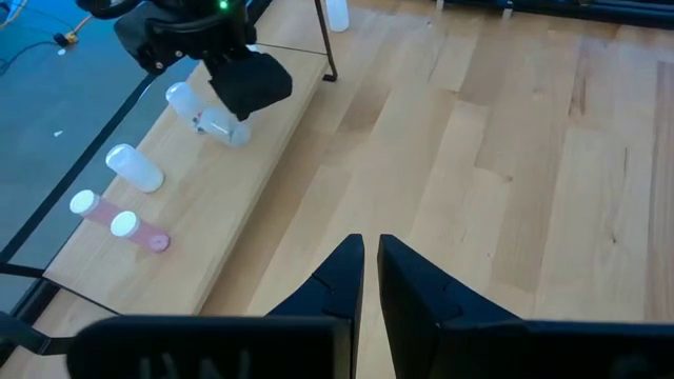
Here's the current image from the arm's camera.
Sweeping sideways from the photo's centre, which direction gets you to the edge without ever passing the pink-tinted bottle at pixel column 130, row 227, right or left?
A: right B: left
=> A
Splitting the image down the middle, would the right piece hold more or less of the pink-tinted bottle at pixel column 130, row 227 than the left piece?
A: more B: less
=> B
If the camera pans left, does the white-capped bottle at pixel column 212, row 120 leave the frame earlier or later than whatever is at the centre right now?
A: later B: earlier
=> A
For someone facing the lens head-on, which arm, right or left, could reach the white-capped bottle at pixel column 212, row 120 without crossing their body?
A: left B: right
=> B
